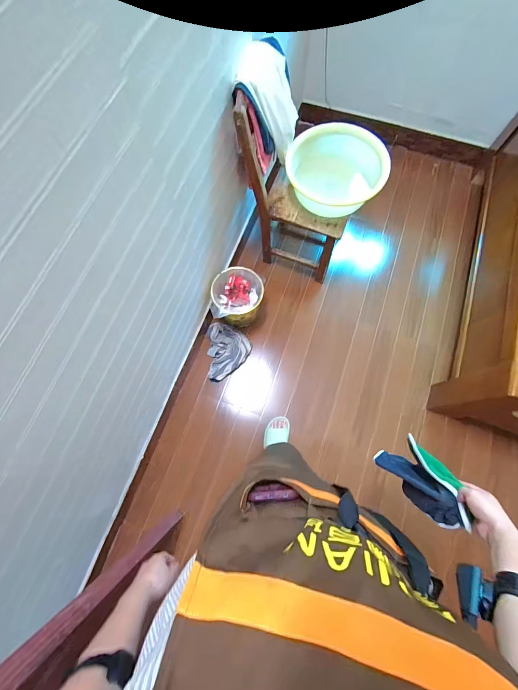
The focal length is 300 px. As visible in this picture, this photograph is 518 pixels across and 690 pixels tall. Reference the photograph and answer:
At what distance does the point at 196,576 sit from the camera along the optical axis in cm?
23.1

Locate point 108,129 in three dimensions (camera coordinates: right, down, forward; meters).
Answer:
(-0.259, -0.371, 0.512)

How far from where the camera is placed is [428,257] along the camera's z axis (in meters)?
1.534

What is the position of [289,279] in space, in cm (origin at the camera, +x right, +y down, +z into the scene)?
(15.7, -33.1, 151.4)

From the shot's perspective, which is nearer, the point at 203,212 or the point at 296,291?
the point at 203,212

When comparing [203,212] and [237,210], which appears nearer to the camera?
[203,212]

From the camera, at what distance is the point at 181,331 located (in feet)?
3.817

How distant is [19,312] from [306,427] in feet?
3.677

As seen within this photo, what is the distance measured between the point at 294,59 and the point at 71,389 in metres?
1.884

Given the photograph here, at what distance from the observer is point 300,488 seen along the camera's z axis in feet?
1.448

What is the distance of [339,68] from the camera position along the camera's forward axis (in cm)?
154.4

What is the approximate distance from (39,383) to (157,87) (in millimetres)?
624

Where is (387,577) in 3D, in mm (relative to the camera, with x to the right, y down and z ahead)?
(108, 194, 249)

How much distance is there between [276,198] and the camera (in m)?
1.173

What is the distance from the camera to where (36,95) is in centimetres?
39.4

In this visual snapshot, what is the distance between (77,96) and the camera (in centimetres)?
44.2

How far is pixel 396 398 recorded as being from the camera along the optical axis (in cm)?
133.1

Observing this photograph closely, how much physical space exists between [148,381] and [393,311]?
1173mm

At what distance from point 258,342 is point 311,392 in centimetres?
33.7

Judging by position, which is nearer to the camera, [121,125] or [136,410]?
[121,125]

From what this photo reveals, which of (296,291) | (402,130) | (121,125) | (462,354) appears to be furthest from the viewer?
(402,130)

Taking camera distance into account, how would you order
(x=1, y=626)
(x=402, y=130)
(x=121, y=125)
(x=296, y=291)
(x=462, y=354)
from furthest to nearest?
(x=402, y=130)
(x=296, y=291)
(x=462, y=354)
(x=1, y=626)
(x=121, y=125)

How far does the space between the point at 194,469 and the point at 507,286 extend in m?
1.416
